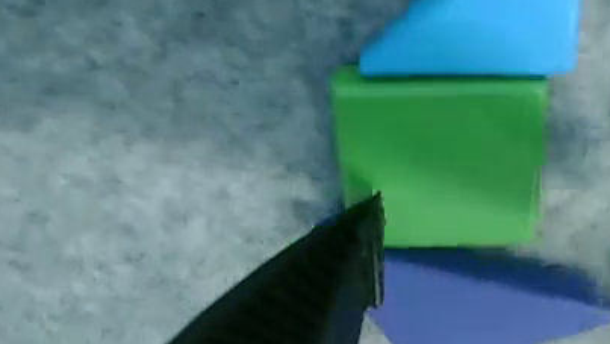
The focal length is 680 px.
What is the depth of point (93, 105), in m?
0.124
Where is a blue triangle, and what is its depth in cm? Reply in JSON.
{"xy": [501, 14], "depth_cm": 10.4}
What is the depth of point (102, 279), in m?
0.147
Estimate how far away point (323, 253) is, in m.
0.108
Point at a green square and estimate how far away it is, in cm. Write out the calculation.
Location: (450, 150)
Edges: (337, 155), (543, 164)
Apparent size = √((543 - 337)² + (164 - 155)²) = 206 px
Actual size ≈ 3.5 cm
Depth = focal length · actual size / apparent size = 680 · 3.5 / 206 = 11.6 cm
